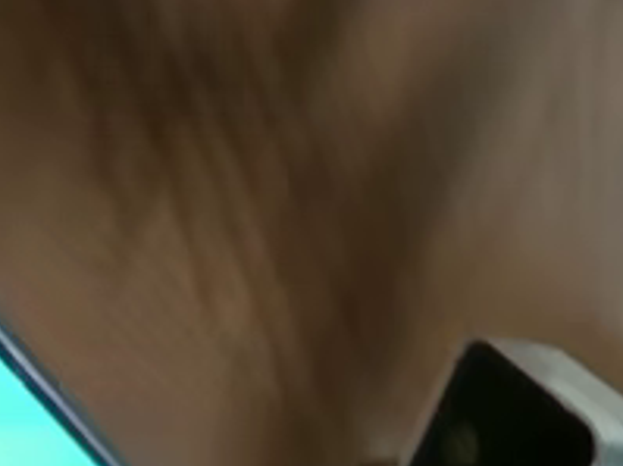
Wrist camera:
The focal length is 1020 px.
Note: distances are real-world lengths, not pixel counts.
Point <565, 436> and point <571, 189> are 41.0 cm apart.
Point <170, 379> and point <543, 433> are 23.8 cm apart.
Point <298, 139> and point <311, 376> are 14.8 cm apart.
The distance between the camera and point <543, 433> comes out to 18.3 cm.
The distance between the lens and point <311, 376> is 48.0 cm.
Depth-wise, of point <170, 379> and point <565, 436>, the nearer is point <565, 436>.
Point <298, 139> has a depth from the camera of 37.3 cm.
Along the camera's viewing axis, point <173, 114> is 32.2 cm out.
